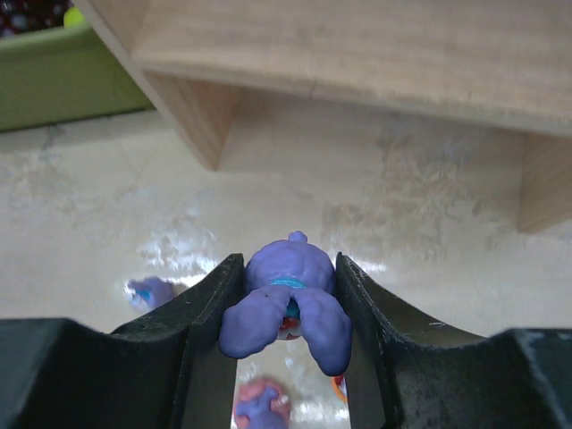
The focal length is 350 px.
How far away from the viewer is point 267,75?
9.32 inches

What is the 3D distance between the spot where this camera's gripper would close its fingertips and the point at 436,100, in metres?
0.147

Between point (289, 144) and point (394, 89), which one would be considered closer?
point (394, 89)

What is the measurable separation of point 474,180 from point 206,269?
33.9cm

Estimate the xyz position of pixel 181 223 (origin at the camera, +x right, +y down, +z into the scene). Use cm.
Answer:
(-13.9, 0.5, 43.9)

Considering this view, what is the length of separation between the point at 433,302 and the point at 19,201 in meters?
0.543

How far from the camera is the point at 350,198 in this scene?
16.87 inches

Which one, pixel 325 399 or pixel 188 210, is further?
pixel 188 210

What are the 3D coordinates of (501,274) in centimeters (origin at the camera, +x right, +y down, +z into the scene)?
(23.4, 6.2, 39.1)

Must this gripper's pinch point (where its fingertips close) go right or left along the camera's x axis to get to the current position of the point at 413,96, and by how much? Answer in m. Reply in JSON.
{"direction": "right", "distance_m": 0.077}

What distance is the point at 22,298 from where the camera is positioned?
0.429 m

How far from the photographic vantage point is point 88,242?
44.2 cm

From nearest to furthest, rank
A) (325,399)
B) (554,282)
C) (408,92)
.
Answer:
(325,399), (408,92), (554,282)

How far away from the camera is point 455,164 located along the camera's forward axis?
1.408ft

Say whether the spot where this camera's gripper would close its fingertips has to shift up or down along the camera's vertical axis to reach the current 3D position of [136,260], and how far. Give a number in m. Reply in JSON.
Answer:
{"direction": "down", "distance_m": 0.032}

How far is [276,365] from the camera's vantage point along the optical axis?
384mm

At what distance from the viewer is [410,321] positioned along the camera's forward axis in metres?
0.076

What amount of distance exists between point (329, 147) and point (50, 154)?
384mm

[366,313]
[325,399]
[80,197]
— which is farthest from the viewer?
[80,197]

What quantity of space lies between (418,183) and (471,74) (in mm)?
215

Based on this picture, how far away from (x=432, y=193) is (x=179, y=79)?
12.03 inches

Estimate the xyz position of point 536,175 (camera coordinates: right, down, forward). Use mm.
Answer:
(272, -49, 388)

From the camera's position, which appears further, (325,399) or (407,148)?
(407,148)

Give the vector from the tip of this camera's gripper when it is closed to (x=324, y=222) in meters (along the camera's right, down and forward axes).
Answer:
(0.039, -0.014, 0.274)

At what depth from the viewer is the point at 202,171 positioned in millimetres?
456

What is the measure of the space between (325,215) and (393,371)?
0.396 metres

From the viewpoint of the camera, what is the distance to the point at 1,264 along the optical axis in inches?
17.47
